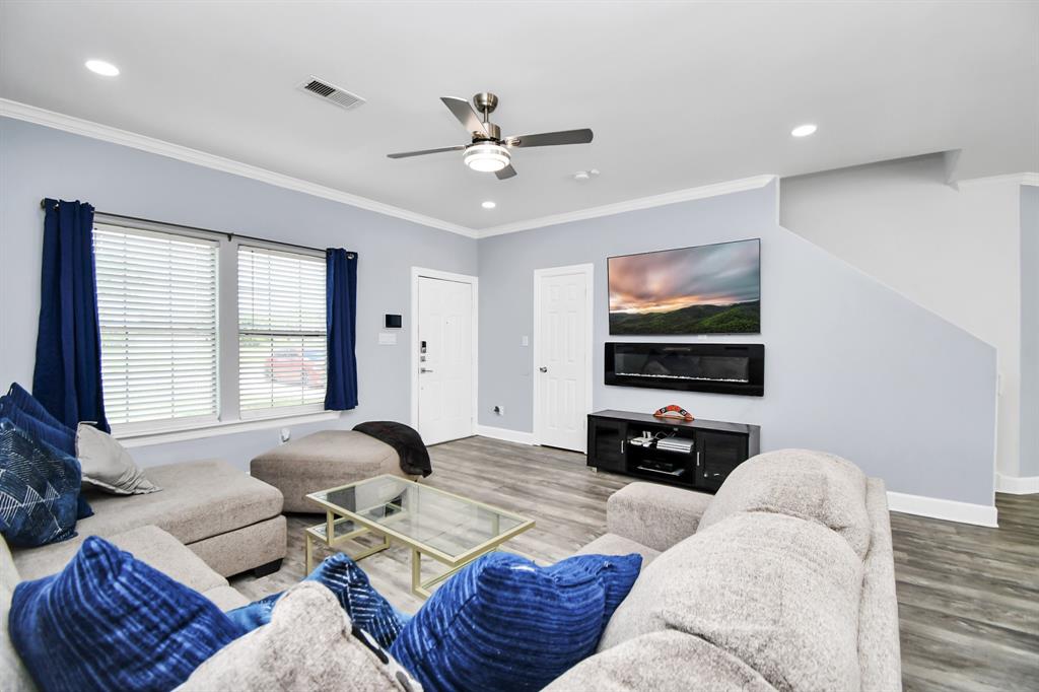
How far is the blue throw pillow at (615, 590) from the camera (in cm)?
101.2
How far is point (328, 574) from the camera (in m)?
0.93
